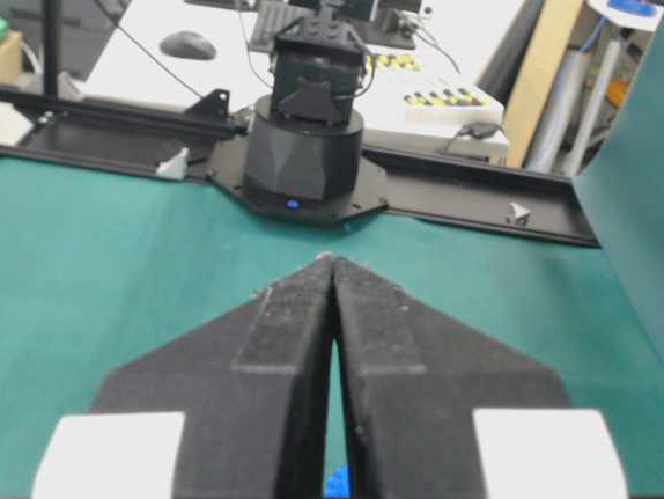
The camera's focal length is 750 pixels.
- Is distance camera to the spot at (433, 292) smaller than 1300 mm? Return a boolean.
= True
- Which is farther away in this picture, the spot at (546, 95) or the spot at (399, 228)?
= spot at (546, 95)
- What's farther from the viewpoint: the spot at (183, 215) or the spot at (407, 442)?
= spot at (183, 215)
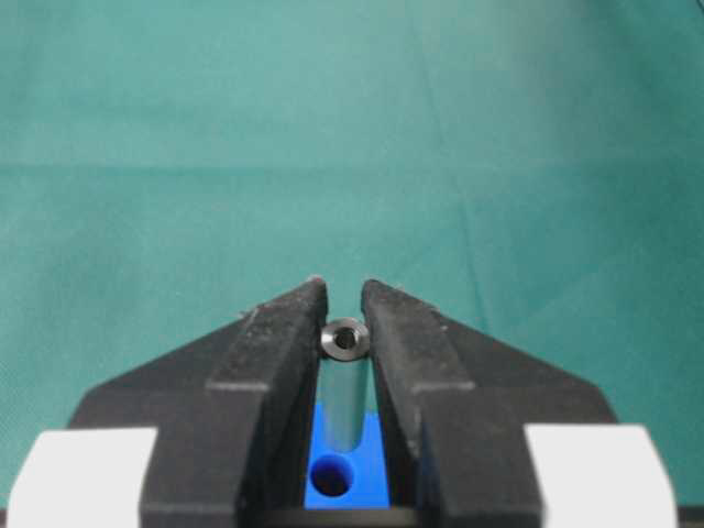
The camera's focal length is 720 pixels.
- Is distance camera to the spot at (28, 131) smaller than 300 mm? Return a boolean.
= False
- Which is farther away in this picture, the spot at (616, 89) or the spot at (229, 229)?
= spot at (616, 89)
- What's farther from the viewpoint: the spot at (651, 32) or the spot at (625, 284)?
= spot at (651, 32)
